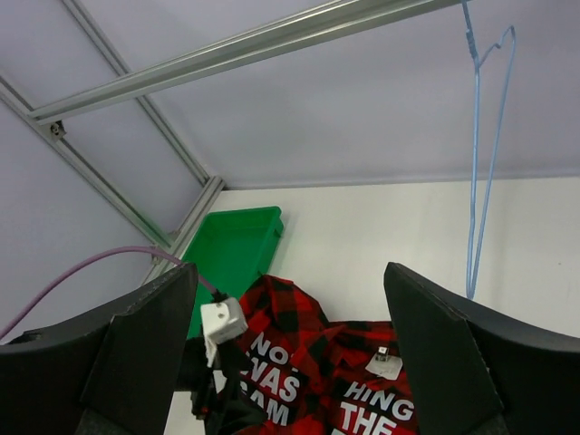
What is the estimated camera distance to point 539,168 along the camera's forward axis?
29.04 inches

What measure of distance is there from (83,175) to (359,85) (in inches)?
25.75

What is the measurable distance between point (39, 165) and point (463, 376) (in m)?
0.907

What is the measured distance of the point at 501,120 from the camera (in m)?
0.686

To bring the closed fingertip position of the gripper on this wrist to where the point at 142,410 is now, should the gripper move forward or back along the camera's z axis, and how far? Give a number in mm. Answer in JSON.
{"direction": "back", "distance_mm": 53}

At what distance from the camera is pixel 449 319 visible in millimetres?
88

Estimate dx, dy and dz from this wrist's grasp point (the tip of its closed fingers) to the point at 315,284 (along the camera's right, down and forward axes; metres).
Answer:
(0.050, 0.117, 0.623)

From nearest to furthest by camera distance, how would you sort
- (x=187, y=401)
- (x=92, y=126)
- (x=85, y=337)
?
(x=85, y=337) → (x=187, y=401) → (x=92, y=126)

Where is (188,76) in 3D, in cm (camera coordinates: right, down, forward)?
(-14.4, -19.7, 48.1)

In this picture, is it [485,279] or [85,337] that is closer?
[85,337]

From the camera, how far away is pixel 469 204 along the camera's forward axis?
0.751 meters

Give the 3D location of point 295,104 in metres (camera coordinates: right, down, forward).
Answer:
(0.005, -0.276, 0.839)

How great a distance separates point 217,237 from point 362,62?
59.5 cm

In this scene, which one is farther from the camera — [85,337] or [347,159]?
[347,159]

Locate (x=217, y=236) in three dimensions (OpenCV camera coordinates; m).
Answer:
(-0.217, 0.042, 1.018)

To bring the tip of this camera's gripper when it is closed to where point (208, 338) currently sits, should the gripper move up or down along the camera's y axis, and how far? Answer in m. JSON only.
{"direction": "down", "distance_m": 0.113}

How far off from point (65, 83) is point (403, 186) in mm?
840

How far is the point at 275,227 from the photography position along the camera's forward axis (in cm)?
88.5

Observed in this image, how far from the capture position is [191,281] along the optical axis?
141mm

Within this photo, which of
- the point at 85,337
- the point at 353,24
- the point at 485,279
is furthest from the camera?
the point at 485,279

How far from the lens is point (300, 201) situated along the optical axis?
0.986 m

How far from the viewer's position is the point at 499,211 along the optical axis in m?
0.709

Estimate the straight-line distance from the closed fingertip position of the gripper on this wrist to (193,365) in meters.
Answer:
0.343

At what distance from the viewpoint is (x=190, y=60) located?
465mm

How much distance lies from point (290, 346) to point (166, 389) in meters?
0.533

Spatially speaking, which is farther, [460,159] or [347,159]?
[347,159]
